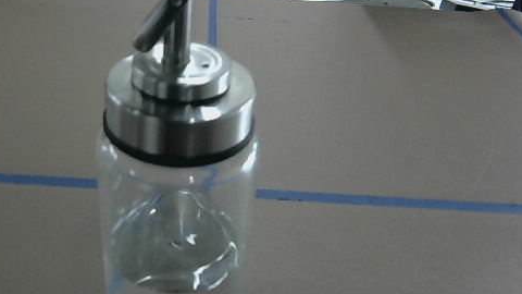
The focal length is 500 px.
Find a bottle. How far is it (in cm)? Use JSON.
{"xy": [177, 146], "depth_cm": 15.0}
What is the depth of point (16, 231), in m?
0.33
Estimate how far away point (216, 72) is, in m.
0.15
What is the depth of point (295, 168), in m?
0.40
